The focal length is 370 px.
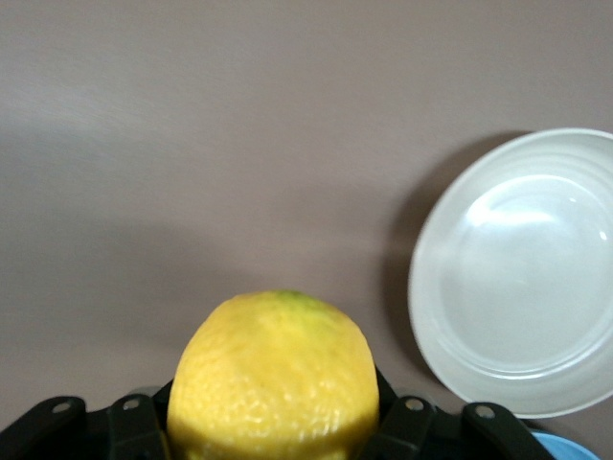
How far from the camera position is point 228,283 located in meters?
0.249

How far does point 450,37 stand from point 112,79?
0.211 m

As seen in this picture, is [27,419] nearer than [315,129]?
Yes

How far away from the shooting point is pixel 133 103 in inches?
8.86

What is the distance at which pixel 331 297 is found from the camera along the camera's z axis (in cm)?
25.7

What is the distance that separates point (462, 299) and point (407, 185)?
87 mm

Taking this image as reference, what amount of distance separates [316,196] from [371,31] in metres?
0.108

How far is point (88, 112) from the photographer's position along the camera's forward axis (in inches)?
8.81

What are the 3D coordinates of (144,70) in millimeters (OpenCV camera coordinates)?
(-100, -99, 222)

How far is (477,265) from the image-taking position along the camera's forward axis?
253 mm

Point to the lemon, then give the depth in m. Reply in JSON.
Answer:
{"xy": [275, 379], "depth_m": 0.093}

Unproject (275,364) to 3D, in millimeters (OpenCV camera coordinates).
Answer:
(-9, 33, 95)

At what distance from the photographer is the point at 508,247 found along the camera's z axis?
0.254m

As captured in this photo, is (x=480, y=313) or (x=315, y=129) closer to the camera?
(x=315, y=129)

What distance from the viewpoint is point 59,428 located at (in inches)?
3.76

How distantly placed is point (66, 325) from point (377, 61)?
10.46 inches

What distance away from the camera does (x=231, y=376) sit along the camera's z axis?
0.310ft

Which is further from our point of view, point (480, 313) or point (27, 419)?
point (480, 313)
